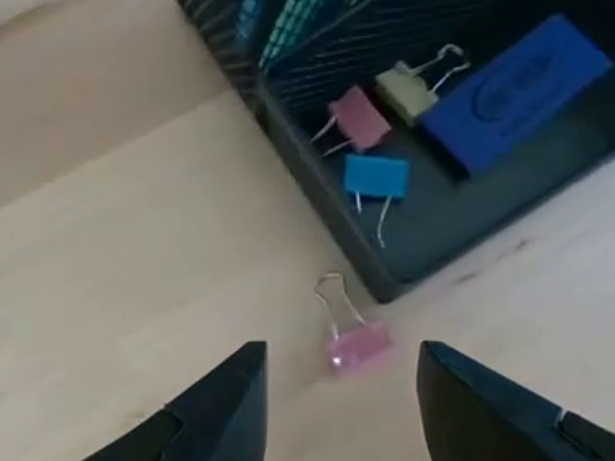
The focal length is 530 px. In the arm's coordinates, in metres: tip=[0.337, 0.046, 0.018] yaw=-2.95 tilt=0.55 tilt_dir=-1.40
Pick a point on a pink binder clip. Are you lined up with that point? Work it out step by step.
Pink binder clip: at (356, 348)
Where the gripper would land: (318, 368)
Error right in the picture ≈ 0.010 m
Error up in the picture ≈ 0.005 m
Picture right, in the arm's axes = (cos(yaw), sin(yaw)) = (cos(-2.95), sin(-2.95)) = (-0.982, -0.190)
Picture up, in the arm's axes = (-sin(yaw), cos(yaw)) = (0.190, -0.982)
Move = error right × picture right + error up × picture up = 0.010 × (-0.982, -0.190) + 0.005 × (0.190, -0.982) = (-0.009, -0.007) m
Target = tip + move = (0.337, 0.046) + (-0.009, -0.007) = (0.328, 0.039) m
Distance to move = √((-0.009)² + (-0.007)²) = 0.011 m
Lined up (within 0.02 m)? 0.011 < 0.02, so yes
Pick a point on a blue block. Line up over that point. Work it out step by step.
Blue block: at (514, 86)
Where the gripper would land: (318, 368)
Error right in the picture ≈ 0.052 m
Error up in the picture ≈ 0.071 m
Picture right, in the arm's axes = (cos(yaw), sin(yaw)) = (cos(-2.95), sin(-2.95)) = (-0.982, -0.190)
Picture up, in the arm's axes = (-sin(yaw), cos(yaw)) = (0.190, -0.982)
Move = error right × picture right + error up × picture up = 0.052 × (-0.982, -0.190) + 0.071 × (0.190, -0.982) = (-0.038, -0.080) m
Target = tip + move = (0.337, 0.046) + (-0.038, -0.080) = (0.299, -0.034) m
Distance to move = √((-0.038)² + (-0.080)²) = 0.089 m
Lined up to begin with (within 0.02 m)? 0.089 ≥ 0.02, so no
